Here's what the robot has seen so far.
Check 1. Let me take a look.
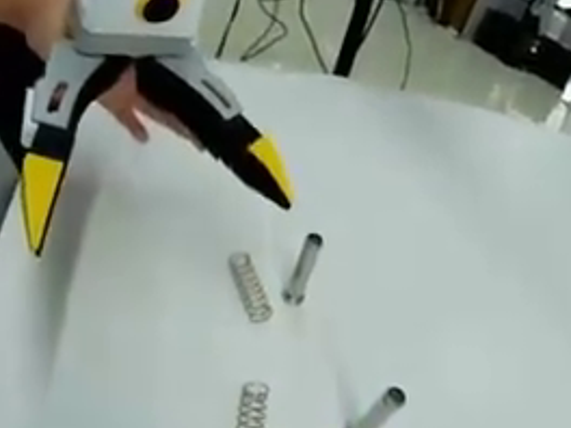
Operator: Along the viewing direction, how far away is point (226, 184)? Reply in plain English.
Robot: Approximately 15.9 in.
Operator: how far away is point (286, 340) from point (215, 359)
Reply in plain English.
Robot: roughly 2.0 in
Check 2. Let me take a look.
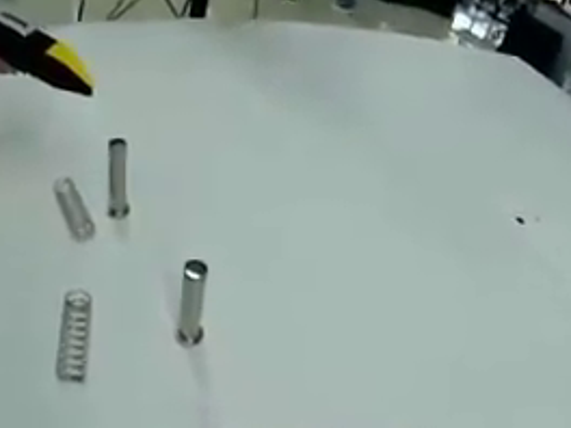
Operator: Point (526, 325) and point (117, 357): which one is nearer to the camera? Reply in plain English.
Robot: Looks like point (117, 357).
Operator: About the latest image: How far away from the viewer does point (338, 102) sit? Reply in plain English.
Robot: I'd say 20.6 in.
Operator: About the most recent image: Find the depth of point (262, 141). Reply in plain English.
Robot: It's 16.5 in away.
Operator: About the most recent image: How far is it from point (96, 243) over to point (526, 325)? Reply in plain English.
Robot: It comes to 12.7 in.
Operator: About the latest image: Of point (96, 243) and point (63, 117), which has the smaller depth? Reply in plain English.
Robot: Point (96, 243) is closer to the camera.
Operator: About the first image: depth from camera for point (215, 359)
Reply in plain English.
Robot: 10.6 in, roughly.
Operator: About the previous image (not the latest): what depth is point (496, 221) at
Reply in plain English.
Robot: I'd say 18.7 in.
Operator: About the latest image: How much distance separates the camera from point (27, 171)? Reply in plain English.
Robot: Looks like 12.7 in.
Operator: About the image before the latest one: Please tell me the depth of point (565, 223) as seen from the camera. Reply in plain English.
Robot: Approximately 20.6 in.
